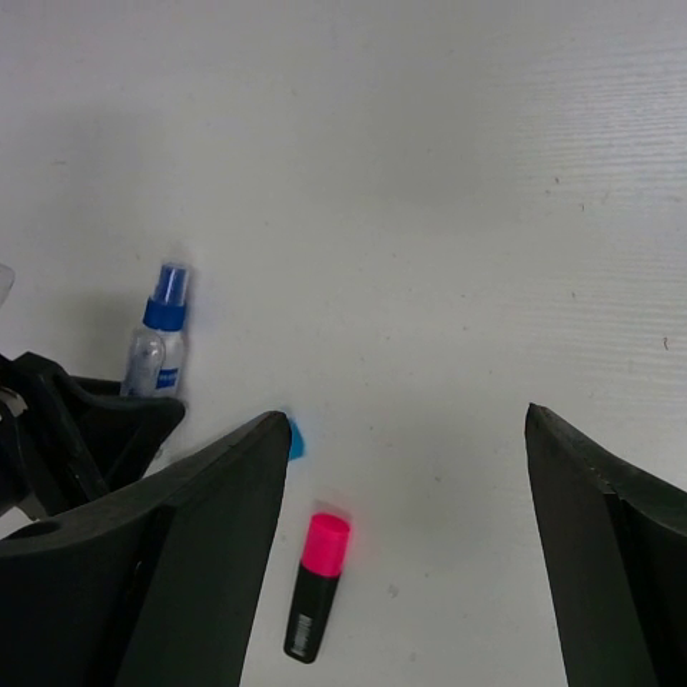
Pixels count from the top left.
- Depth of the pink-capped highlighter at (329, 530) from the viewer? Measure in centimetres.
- Approx. 34.1 centimetres.
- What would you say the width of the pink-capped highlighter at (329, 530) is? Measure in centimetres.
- Approx. 2.5 centimetres.
